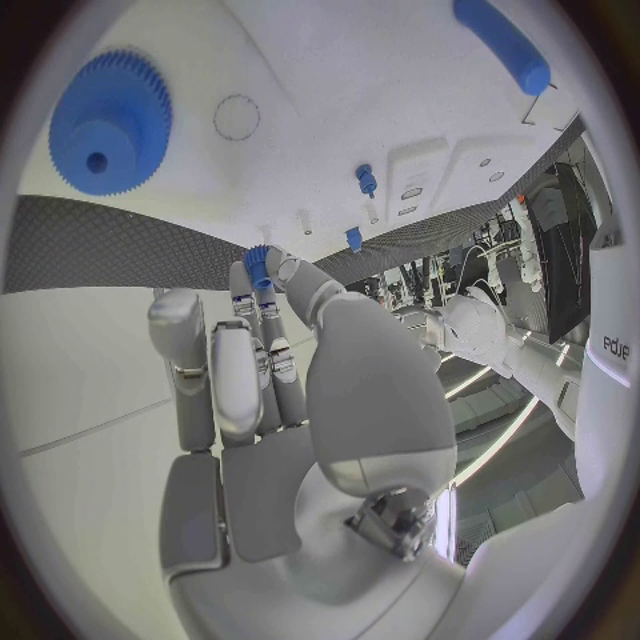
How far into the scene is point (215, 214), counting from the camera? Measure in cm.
13.1
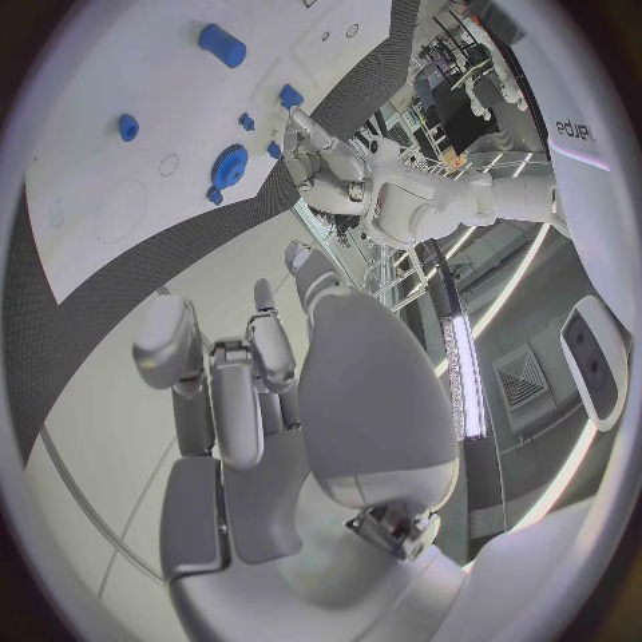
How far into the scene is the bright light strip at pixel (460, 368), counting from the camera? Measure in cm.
52.0
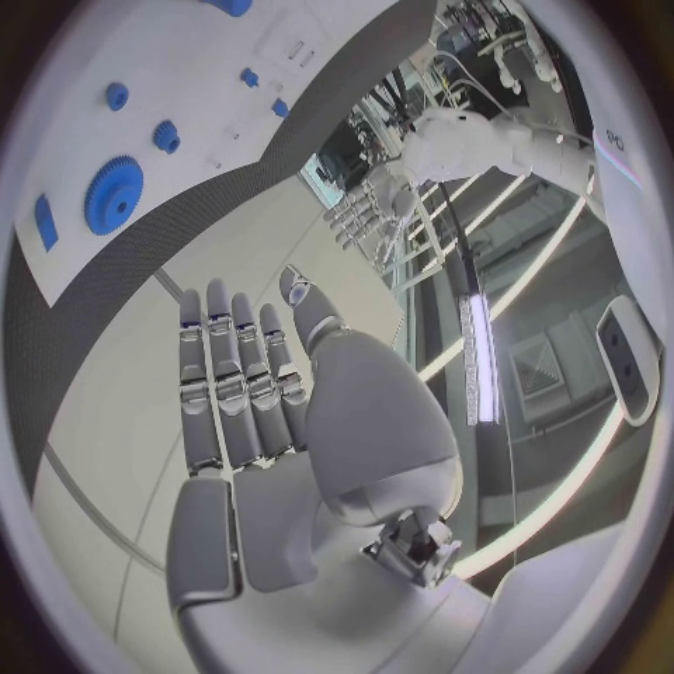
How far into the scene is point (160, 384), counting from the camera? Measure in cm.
84.8
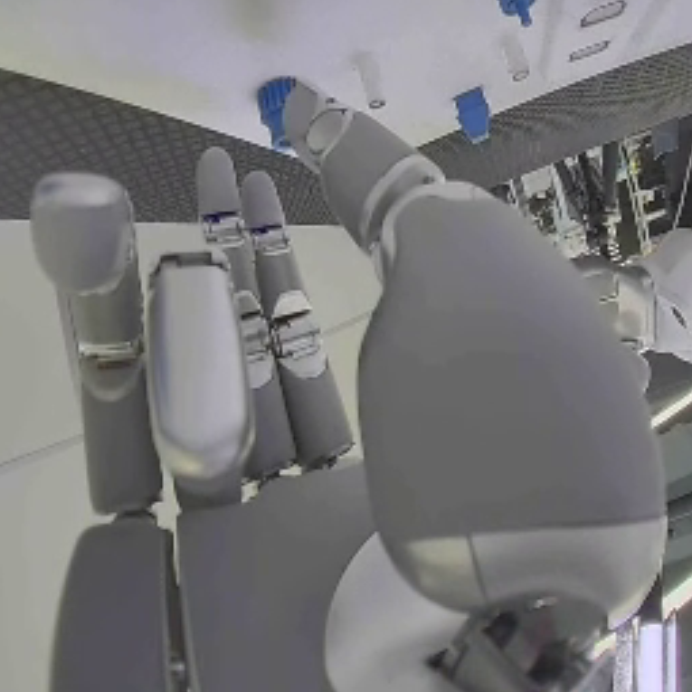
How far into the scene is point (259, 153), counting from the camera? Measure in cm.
21.3
